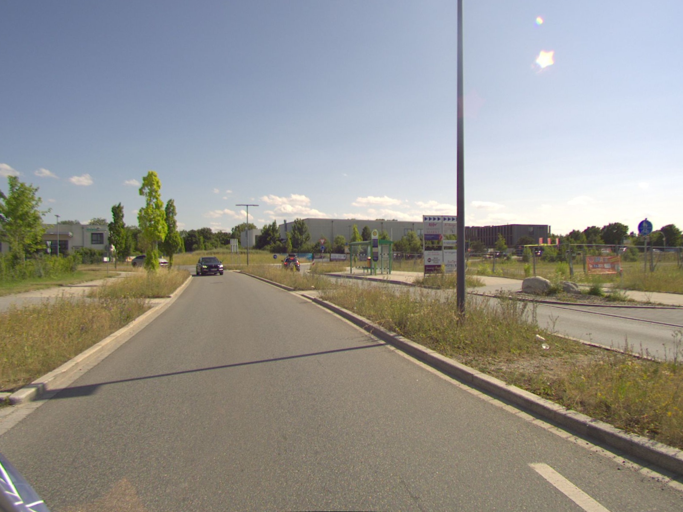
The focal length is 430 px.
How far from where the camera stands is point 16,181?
26703 mm

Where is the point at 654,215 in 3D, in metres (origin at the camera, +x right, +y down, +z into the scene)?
(12.11, -1.53, 16.60)

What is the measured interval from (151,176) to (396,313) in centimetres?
1913

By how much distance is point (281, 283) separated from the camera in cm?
2157

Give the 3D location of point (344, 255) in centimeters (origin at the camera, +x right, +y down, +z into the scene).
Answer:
(54, -4, 7973)

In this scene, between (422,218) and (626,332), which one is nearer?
(626,332)

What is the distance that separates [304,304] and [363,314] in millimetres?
4058

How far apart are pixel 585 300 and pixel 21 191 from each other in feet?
103

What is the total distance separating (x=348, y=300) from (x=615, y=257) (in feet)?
61.3

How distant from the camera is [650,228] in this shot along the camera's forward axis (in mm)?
16707

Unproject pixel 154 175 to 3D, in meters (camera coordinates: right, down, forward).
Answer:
(-10.26, -4.30, 23.26)

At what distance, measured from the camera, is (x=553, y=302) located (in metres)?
13.8

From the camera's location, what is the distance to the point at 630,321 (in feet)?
31.7

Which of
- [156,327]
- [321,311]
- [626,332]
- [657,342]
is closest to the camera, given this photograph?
[657,342]

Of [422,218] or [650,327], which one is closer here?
[650,327]

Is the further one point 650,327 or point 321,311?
point 321,311

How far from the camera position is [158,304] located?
15.0 meters

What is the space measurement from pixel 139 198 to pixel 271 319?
1678 cm

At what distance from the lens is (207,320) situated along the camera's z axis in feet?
34.0

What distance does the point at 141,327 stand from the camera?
9.45 meters

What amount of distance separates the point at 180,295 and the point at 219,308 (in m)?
7.42

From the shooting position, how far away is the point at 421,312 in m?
7.76

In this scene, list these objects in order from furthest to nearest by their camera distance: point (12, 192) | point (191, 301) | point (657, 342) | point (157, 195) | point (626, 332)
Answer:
point (12, 192), point (157, 195), point (191, 301), point (626, 332), point (657, 342)
